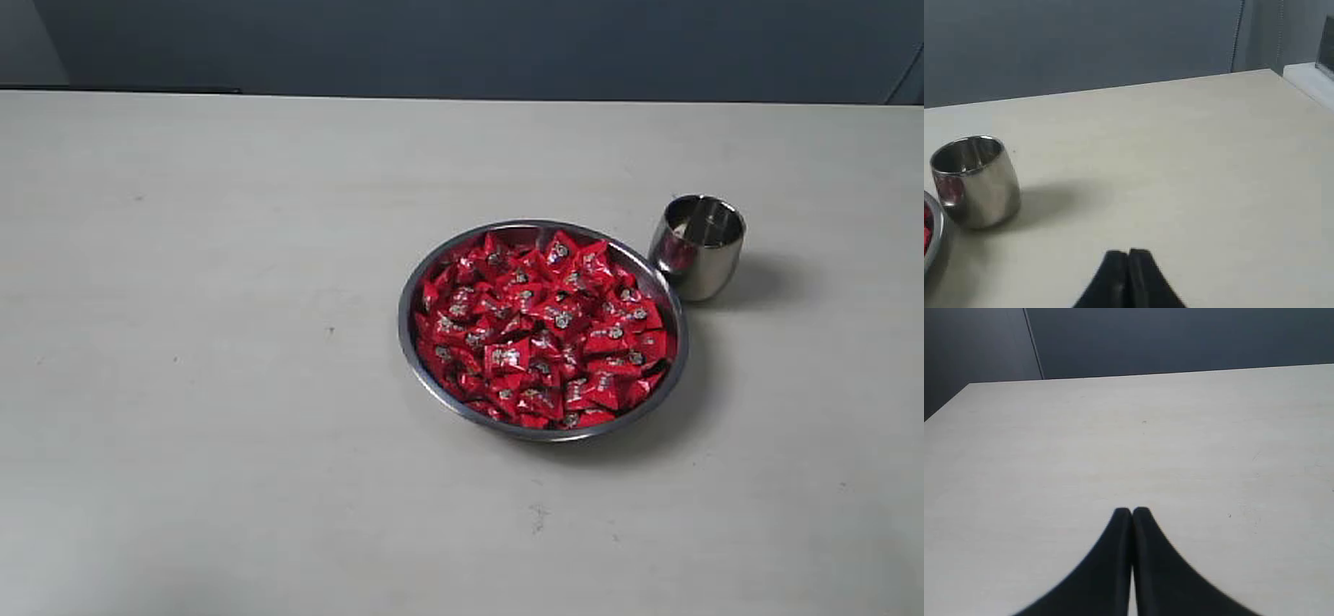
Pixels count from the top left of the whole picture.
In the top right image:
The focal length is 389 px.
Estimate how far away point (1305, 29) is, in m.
0.877
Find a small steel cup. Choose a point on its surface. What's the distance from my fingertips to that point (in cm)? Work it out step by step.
Where the fingertips would meet: at (1128, 276), depth ≈ 12.0 cm
Small steel cup: at (975, 181), depth ≈ 35.6 cm
Ahead = object depth − fingertip depth = 35.6 − 12.0 = 23.6 cm
Right of the fingertips ≈ -14.1 cm
Down from the fingertips ≈ -2.5 cm
Distance = √(ahead² + right² + down²) = √(23.6² + (-14.1)² + (-2.5)²) = 27.6 cm
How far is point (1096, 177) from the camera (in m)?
0.455
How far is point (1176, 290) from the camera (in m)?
0.322
